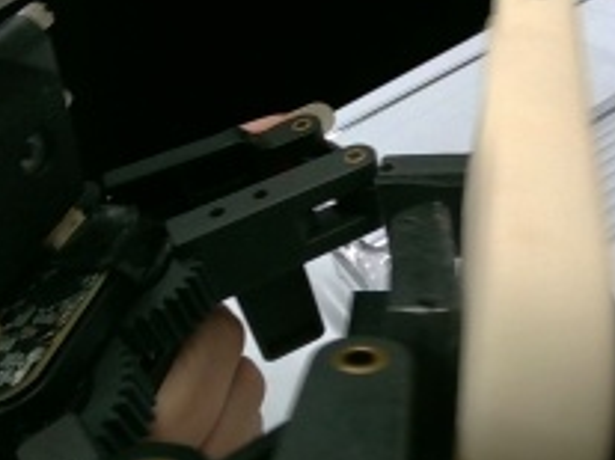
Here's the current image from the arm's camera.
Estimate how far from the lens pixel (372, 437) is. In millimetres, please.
The depth is 61 mm.
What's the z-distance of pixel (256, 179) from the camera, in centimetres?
It's 17.0 cm away.
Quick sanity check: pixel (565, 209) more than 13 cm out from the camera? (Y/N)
N.
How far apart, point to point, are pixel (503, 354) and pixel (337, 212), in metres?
My estimate is 0.097 m.
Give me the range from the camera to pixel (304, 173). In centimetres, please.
It's 15.2 cm away.
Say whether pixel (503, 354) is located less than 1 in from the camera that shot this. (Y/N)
N.
